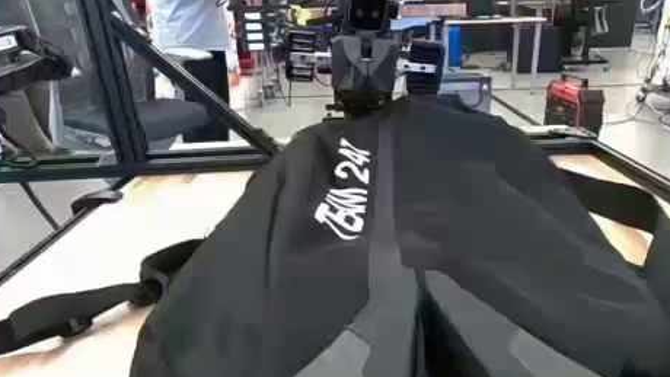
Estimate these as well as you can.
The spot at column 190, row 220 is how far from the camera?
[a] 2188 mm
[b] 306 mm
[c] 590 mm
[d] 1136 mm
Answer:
[c]
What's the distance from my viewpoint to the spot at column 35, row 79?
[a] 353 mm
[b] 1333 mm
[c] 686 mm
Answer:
[c]
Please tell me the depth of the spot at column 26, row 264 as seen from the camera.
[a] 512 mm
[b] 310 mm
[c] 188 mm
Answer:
[a]
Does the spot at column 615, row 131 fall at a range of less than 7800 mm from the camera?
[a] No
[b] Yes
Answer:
[b]
